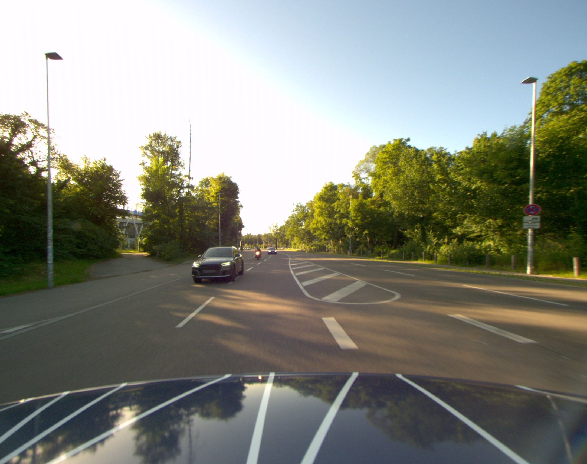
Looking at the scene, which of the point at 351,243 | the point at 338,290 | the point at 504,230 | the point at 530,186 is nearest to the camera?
the point at 338,290

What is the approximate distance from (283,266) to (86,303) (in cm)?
1397

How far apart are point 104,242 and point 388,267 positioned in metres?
25.4

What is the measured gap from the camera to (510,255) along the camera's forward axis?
54.3 feet

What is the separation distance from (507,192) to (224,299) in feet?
62.6

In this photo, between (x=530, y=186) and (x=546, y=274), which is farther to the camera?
(x=530, y=186)

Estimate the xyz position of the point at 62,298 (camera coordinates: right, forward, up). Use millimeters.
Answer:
(-8535, 8201, -2448)

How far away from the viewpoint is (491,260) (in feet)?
58.6

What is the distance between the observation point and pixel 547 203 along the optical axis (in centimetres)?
1944

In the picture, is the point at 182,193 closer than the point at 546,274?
No

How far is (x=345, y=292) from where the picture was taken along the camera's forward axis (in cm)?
867

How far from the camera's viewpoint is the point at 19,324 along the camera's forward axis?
521 centimetres

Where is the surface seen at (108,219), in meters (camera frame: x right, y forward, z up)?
(-22.47, 28.05, 1.54)

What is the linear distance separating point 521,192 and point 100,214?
35.7m

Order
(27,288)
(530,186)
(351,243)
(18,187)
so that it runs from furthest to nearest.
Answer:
(351,243), (530,186), (18,187), (27,288)

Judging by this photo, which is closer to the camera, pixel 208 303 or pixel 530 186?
pixel 208 303

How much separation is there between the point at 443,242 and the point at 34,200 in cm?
3024

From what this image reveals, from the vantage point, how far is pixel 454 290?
8.92 meters

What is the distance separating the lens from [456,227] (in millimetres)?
24817

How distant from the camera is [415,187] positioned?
2587cm

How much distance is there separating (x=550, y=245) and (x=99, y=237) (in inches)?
1353

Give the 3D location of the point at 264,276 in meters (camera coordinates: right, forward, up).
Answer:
(-1.73, 13.63, -2.55)

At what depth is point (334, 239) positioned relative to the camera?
54.7 metres
